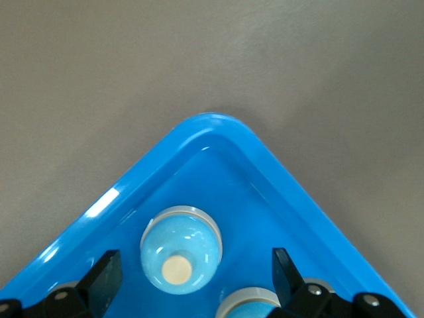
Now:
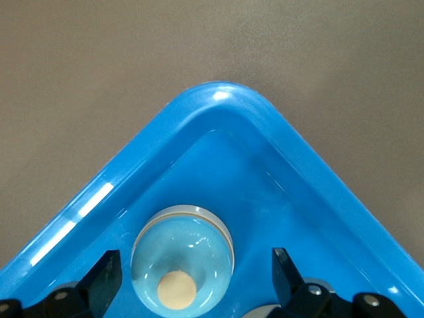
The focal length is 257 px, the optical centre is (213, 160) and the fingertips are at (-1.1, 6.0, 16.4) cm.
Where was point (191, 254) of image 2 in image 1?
[187, 244]
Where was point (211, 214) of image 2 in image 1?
[203, 213]
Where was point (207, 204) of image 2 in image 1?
[201, 205]
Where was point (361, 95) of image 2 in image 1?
[324, 121]
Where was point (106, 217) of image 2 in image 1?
[118, 217]
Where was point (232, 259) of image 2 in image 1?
[220, 249]
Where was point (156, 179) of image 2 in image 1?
[160, 186]
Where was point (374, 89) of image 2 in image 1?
[335, 117]
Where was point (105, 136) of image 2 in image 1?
[121, 149]
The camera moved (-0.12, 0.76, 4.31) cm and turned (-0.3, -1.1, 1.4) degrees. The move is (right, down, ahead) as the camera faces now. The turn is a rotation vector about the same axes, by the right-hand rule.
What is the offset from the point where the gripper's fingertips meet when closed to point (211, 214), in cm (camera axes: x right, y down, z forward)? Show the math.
Match in image 1: (203, 213)
Lens distortion: small
With the camera's turn undone = (203, 213) rotated by (0.3, 1.1, -1.4) degrees = (209, 212)
Shift in x = 209 - 211 = -2 px, too small to triangulate
Depth: about 16.4 cm
Right of the camera = (x - centre x) * depth / focal length = (211 - 213) * 16.4 / 257 = -0.1 cm
Down from the camera = (y - centre y) * depth / focal length = (214 - 160) * 16.4 / 257 = 3.4 cm
From the fingertips = (right, down, depth) - fingertips = (-0.1, 3.4, 16.4) - (-1.1, 6.0, 16.4) = (1.0, -2.6, 0.0) cm
If I closed now, would that point be between the fingertips? no
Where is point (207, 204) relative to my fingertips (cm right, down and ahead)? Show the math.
Match in image 1: (201, 205)
Lens distortion: small
With the camera's turn undone = (201, 205) rotated by (0.3, 1.1, -1.4) degrees = (207, 204)
Shift in x = 207 - 207 = 0 px, too small to triangulate
Depth: about 16.8 cm
Right of the camera = (x - centre x) * depth / focal length = (207 - 213) * 16.8 / 257 = -0.4 cm
Down from the camera = (y - centre y) * depth / focal length = (204 - 160) * 16.8 / 257 = 2.9 cm
From the fingertips = (right, down, depth) - fingertips = (-0.4, 2.9, 16.8) - (-1.1, 6.0, 16.4) = (0.7, -3.1, 0.4) cm
If I closed now, would that point be between the fingertips? no
